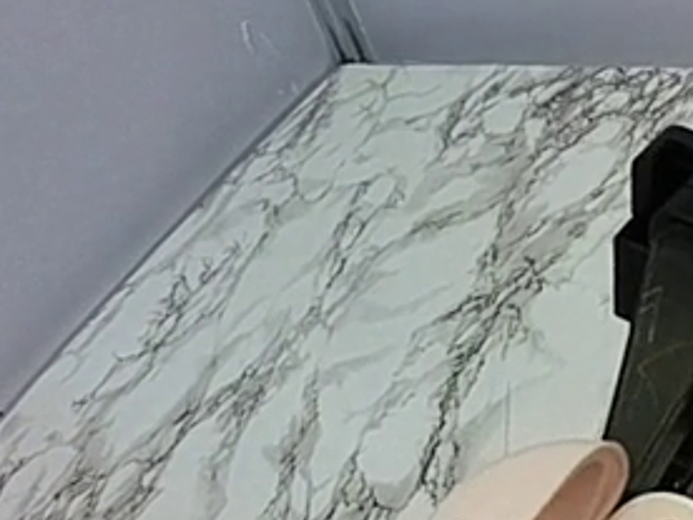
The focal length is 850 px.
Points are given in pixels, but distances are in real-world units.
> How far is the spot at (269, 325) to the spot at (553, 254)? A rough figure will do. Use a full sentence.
Going straight from the spot at (269, 325) to the spot at (553, 254) covers 22 cm.
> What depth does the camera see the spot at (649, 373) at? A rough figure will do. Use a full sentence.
From the lens, the spot at (649, 373) is about 13 cm away.
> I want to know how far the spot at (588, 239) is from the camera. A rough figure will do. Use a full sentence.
Looking through the camera, the spot at (588, 239) is about 55 cm away.
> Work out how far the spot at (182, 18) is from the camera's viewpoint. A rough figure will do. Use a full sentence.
The z-distance from the camera to the spot at (182, 18) is 81 cm.
